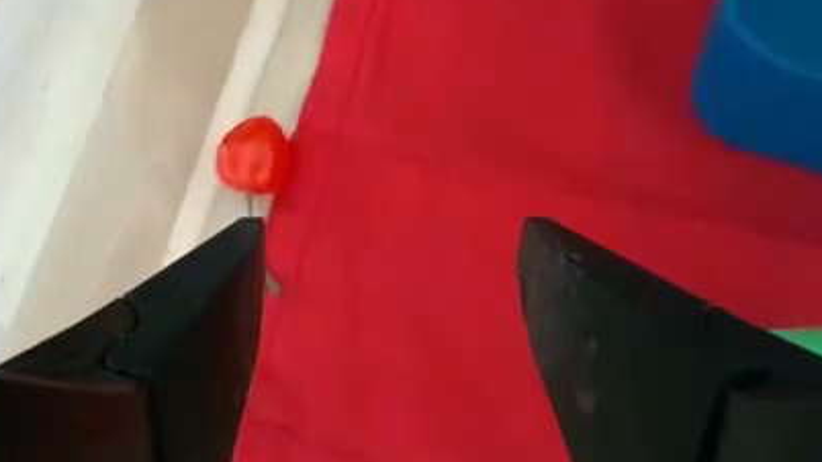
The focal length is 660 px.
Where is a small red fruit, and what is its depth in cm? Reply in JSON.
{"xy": [256, 146], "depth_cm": 20.3}
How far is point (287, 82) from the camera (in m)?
0.229
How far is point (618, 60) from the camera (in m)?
0.205
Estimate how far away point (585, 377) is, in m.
0.082
